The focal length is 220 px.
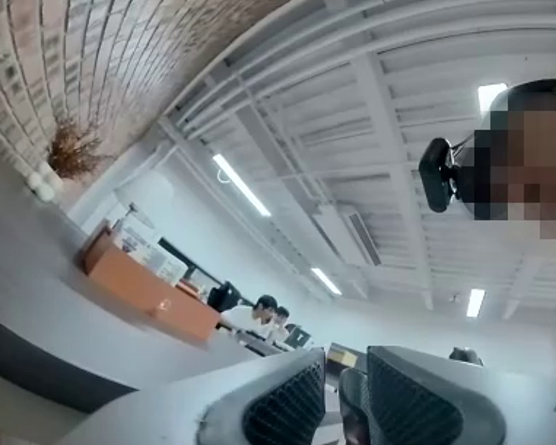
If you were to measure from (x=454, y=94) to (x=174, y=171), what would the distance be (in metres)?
4.014

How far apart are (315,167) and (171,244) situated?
9.155 ft

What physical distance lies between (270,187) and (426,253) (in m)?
2.597

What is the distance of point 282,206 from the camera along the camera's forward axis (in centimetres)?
371.0

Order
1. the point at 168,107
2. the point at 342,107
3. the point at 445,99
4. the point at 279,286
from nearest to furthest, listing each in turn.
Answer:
the point at 445,99 → the point at 342,107 → the point at 168,107 → the point at 279,286

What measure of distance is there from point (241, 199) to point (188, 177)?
1006mm

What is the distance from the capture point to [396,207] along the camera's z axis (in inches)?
100.73

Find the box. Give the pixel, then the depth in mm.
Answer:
[140, 285], 354 mm

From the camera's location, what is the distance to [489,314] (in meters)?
2.841

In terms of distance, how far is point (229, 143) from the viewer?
3293 millimetres

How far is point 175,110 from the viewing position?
10.220ft

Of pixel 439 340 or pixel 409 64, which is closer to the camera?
pixel 409 64

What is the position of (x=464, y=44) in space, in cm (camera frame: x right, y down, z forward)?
(123.9, -136.0, 97.0)

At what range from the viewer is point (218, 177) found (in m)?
3.602

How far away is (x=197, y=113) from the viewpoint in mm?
2748

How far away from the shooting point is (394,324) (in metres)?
3.805

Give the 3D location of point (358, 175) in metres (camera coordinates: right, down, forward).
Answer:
(0.962, -0.588, 2.545)

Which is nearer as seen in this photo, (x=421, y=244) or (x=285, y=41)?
(x=285, y=41)
